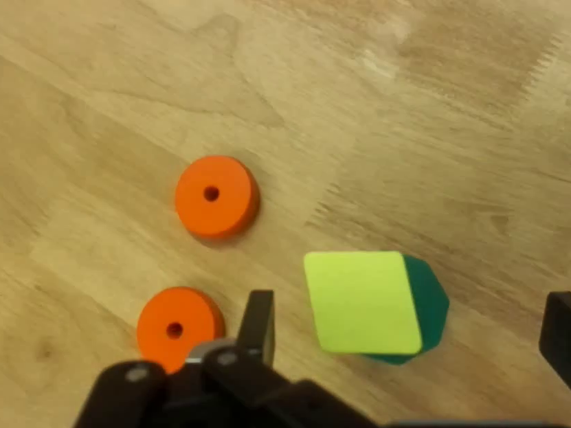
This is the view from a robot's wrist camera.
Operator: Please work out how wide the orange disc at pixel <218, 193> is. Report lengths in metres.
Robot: 0.037 metres
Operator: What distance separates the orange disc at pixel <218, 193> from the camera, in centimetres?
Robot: 22.4 centimetres
